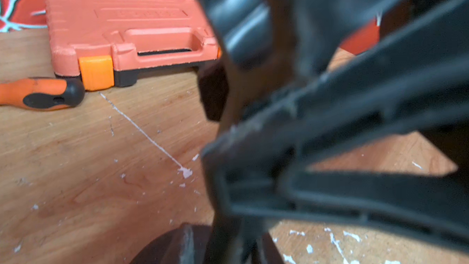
Question: To centre the orange tool case at pixel <115, 36> by trimming the frame, which side should I trim, right or left?
A: right B: left
Answer: A

Question: After a left-right mirror of this image, would the orange screwdriver at pixel <38, 93> sit in the right or left half?
A: right B: left
Answer: A

